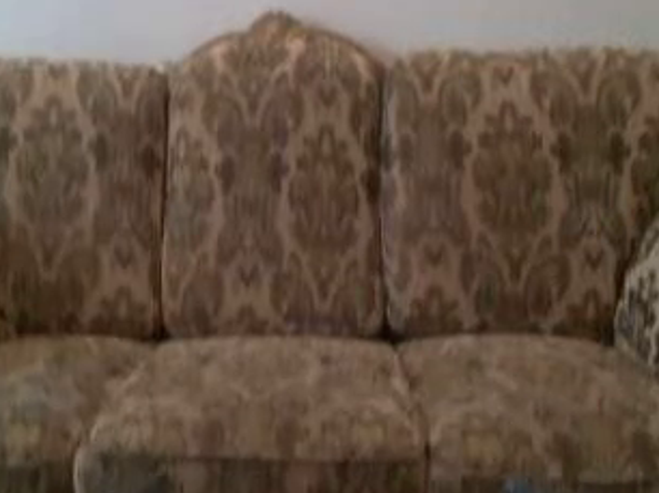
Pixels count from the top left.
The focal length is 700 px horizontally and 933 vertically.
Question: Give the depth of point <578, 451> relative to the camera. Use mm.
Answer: Roughly 1087 millimetres

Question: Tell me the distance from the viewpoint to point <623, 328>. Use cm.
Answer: Roughly 158.9 centimetres

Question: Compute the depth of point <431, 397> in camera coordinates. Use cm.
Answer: Roughly 125.6 centimetres

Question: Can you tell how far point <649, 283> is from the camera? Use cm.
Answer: Roughly 153.7 centimetres

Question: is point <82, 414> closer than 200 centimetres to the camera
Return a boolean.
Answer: True

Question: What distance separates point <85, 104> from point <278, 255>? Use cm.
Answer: Roughly 54.8 centimetres

